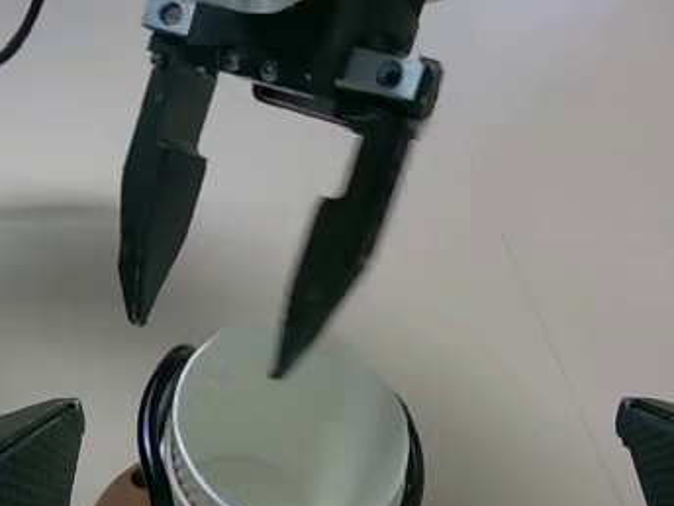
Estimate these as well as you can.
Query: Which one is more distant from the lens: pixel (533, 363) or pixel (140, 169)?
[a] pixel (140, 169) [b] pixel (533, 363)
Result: b
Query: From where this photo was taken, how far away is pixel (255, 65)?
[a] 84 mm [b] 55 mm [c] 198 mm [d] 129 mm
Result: c
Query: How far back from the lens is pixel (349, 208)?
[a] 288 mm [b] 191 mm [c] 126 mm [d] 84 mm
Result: b
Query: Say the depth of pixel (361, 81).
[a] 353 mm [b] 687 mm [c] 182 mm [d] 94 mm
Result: c
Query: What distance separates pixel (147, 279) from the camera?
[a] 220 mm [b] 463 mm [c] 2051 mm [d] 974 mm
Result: a
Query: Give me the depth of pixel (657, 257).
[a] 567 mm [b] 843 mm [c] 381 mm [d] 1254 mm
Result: a
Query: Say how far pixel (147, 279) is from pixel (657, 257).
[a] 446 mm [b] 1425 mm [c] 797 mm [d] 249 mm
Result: a
